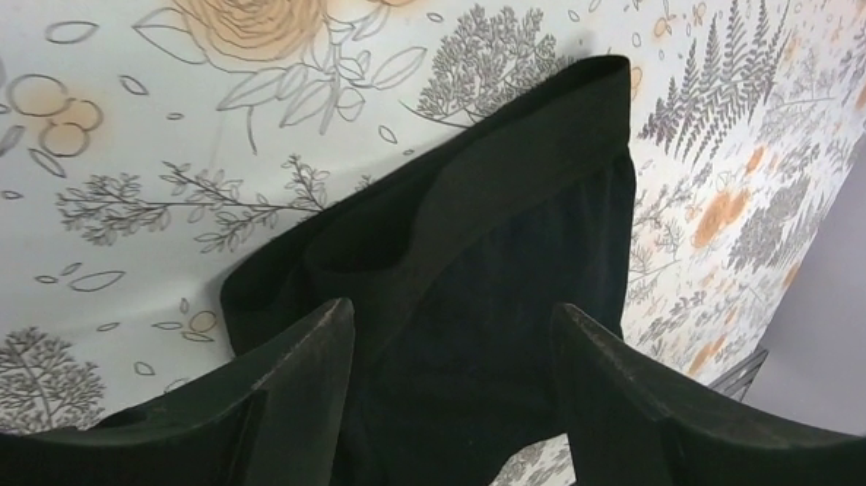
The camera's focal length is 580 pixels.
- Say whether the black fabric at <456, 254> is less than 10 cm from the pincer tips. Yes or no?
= yes
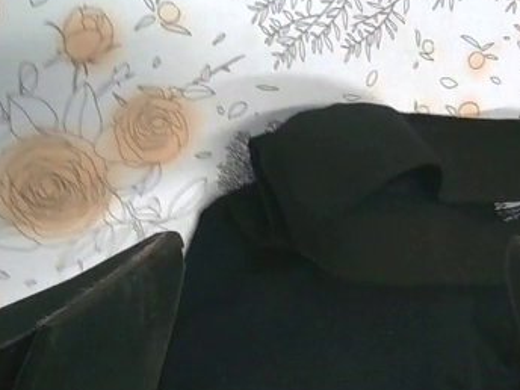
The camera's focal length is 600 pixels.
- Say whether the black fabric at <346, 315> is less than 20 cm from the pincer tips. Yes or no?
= yes
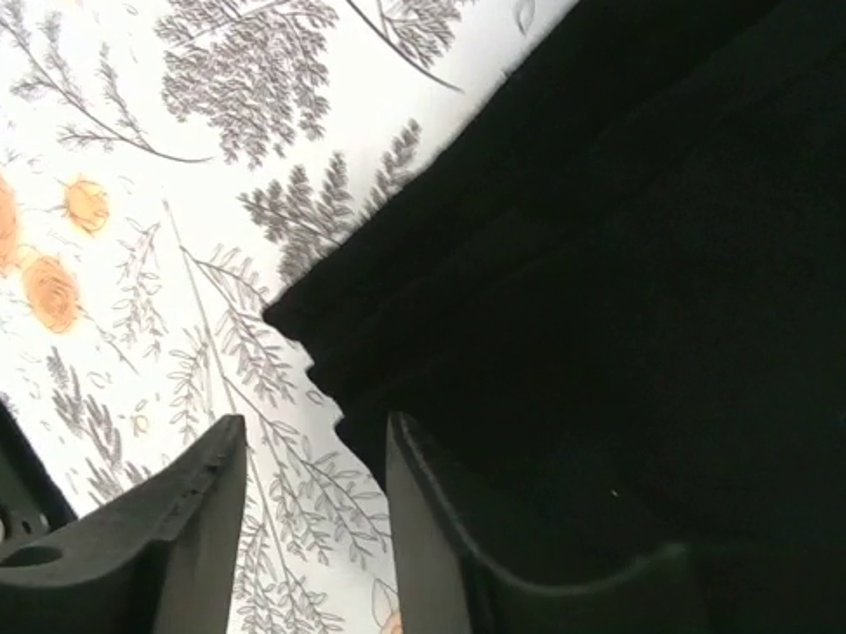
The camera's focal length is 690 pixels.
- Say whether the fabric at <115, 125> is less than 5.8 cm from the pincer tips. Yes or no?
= no
